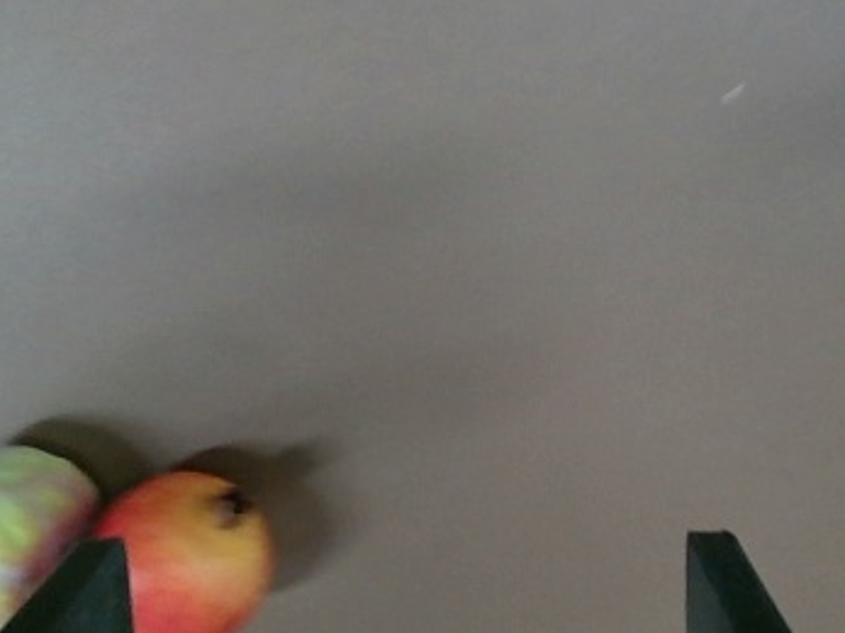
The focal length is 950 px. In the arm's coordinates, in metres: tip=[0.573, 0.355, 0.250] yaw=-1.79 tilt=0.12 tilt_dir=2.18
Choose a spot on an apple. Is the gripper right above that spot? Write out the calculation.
Apple: pixel (198, 539)
Spot straight below the gripper: (487, 230)
Gap right in the picture ≈ -0.117 m
Gap up in the picture ≈ -0.116 m
Picture right, in the arm's axes = (cos(yaw), sin(yaw)) = (cos(-1.79), sin(-1.79)) = (-0.217, -0.976)
Picture up, in the arm's axes = (-sin(yaw), cos(yaw)) = (0.976, -0.217)
Move = gap right × picture right + gap up × picture up = -0.117 × (-0.217, -0.976) + (-0.116) × (0.976, -0.217) = (-0.088, 0.139) m
Target = tip + move = (0.573, 0.355) + (-0.088, 0.139) = (0.485, 0.494) m
Length of the move = √((-0.088)² + 0.139²) = 0.165 m
Lined up (within 0.02 m)? 0.165 ≥ 0.02, so no
